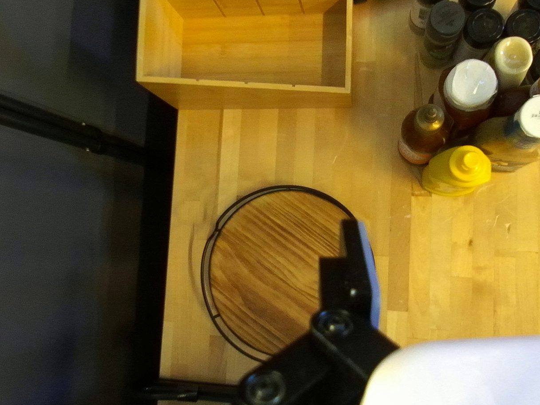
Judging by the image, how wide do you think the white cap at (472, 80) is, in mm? 53 millimetres
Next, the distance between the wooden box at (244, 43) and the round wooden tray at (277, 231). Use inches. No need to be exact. 11 inches
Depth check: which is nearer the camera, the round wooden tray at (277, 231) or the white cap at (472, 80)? The white cap
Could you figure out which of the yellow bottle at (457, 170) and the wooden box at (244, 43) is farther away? The wooden box
